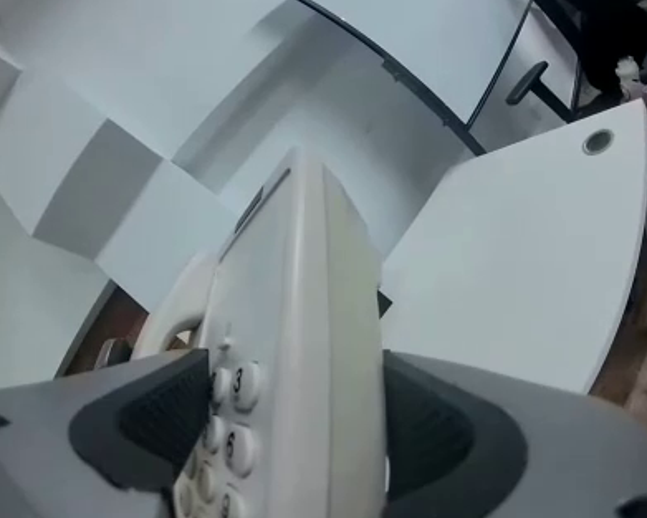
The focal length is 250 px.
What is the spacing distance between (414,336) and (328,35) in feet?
3.717

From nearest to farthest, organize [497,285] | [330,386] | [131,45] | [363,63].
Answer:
[330,386], [497,285], [131,45], [363,63]

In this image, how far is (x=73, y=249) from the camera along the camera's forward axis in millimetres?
537

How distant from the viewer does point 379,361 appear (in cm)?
9.1

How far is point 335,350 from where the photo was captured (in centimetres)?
7.4

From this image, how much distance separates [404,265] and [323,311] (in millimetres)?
627

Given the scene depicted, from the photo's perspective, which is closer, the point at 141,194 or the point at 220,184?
the point at 141,194

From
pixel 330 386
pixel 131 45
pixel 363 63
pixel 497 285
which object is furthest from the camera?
pixel 363 63

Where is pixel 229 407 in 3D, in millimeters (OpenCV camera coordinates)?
(-32, 55, 81)

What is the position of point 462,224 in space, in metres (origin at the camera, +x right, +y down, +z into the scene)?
(0.334, -0.077, 0.573)

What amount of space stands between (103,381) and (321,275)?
72 millimetres

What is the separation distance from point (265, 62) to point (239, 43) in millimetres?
115

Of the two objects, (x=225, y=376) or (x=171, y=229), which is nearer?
(x=225, y=376)

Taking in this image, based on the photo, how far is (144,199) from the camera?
61.3cm

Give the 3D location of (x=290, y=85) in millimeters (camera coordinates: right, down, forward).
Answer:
(-109, -663, 818)

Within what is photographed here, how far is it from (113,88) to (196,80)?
12.70 inches

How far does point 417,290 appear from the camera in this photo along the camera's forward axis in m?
0.554

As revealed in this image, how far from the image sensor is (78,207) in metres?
0.492

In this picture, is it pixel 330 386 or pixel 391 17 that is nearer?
pixel 330 386

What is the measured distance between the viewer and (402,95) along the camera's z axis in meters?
0.909

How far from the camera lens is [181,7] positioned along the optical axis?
0.569 m

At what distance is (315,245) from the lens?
0.086 metres

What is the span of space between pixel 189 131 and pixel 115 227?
0.385 meters
